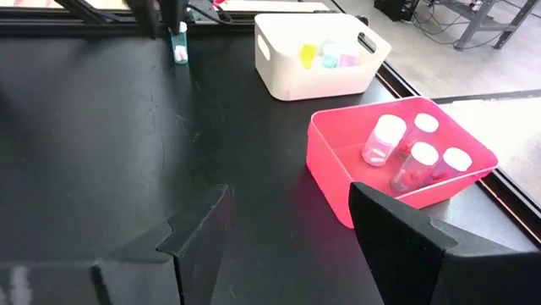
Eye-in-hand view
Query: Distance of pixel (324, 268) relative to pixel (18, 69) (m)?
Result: Close to 0.505 m.
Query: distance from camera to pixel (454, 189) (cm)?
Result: 29.9 cm from the camera.
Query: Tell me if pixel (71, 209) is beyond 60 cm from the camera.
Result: no
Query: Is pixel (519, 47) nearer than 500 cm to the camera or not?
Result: yes
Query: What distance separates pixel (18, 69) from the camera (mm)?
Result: Estimated at 405 mm.
